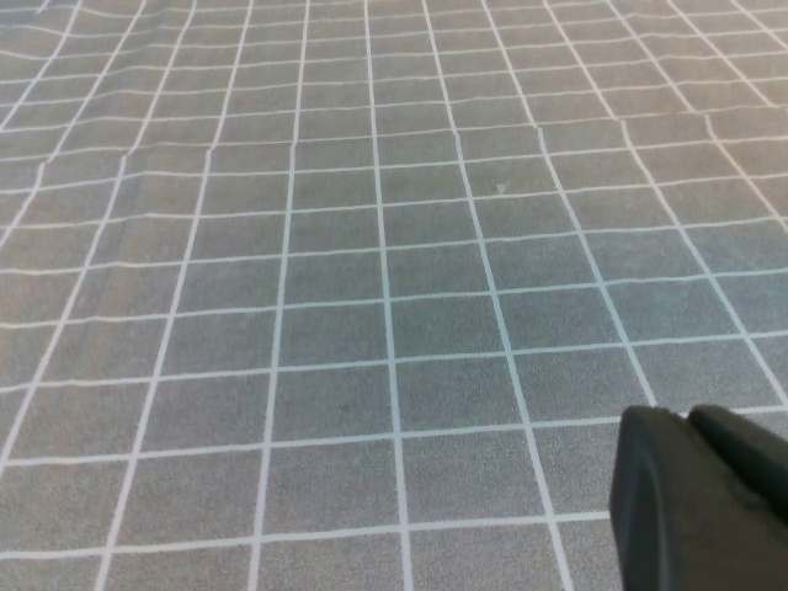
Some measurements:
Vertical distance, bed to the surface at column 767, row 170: 0.000 m.
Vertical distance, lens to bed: 0.217 m.
